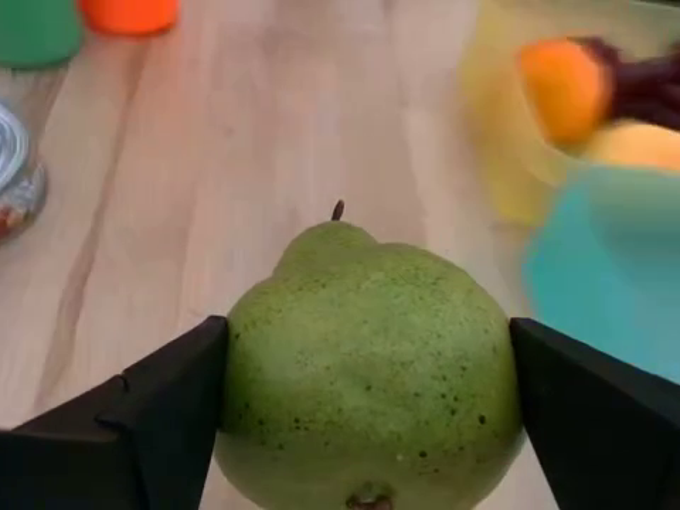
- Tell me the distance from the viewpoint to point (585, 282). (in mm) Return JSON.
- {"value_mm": 227}
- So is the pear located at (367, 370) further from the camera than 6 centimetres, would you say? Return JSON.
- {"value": true}
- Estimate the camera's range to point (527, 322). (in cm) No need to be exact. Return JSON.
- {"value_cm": 10}
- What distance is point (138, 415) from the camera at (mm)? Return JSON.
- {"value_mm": 61}
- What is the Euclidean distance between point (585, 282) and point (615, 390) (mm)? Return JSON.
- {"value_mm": 175}
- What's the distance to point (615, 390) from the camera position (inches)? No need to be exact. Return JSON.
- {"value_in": 3}
